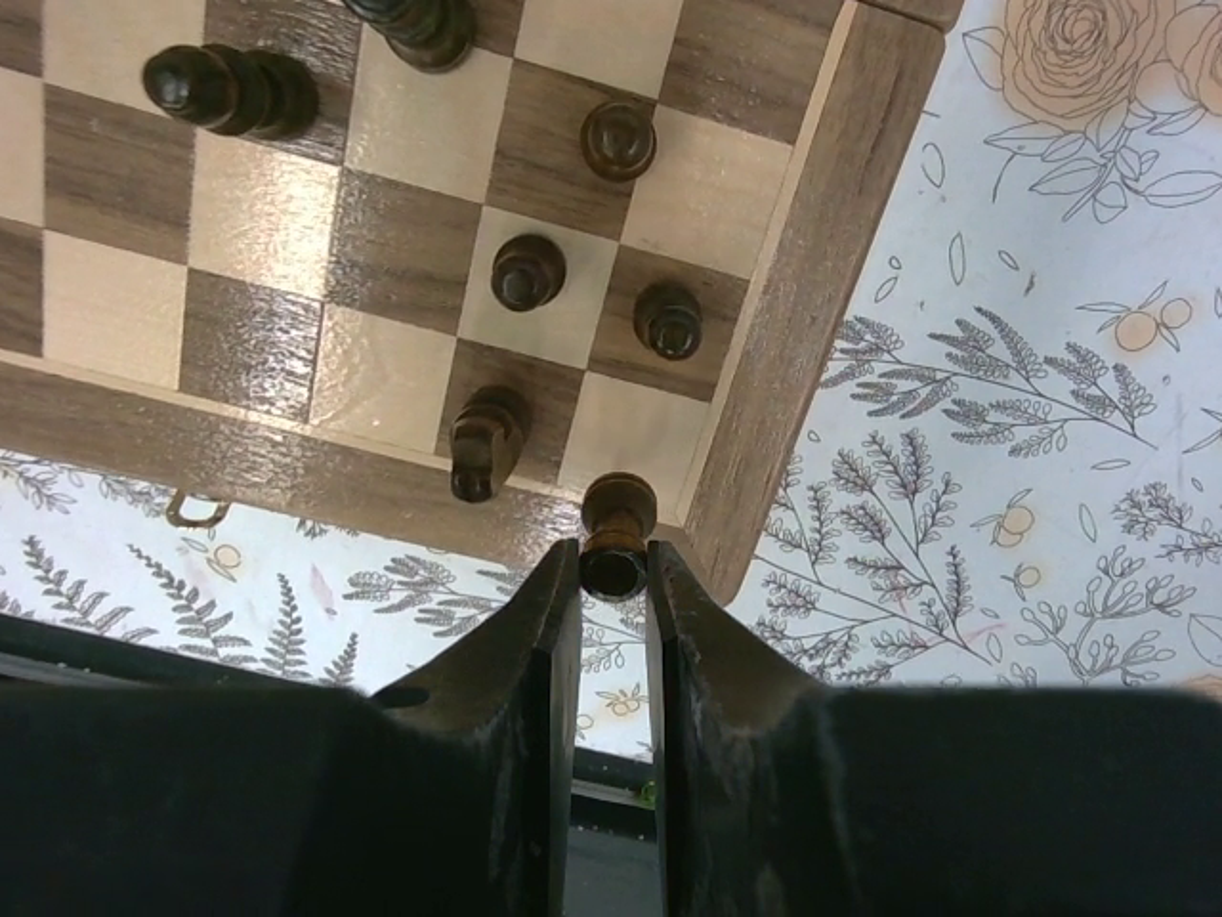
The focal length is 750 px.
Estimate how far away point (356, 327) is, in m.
0.171
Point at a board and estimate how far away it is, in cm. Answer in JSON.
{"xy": [243, 319], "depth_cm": 17.0}
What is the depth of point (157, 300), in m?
0.168
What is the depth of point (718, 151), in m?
0.159
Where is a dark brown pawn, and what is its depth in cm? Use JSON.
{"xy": [617, 132], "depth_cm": 13.4}
